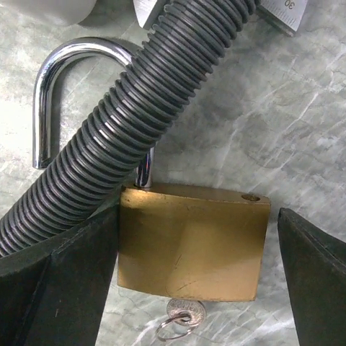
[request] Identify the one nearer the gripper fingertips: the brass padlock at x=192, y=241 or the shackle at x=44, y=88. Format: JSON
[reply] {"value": "brass padlock"}
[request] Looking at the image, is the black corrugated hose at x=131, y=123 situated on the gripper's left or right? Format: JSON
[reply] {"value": "left"}
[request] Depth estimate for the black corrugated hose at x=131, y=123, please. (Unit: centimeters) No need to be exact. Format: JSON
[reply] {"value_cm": 11}
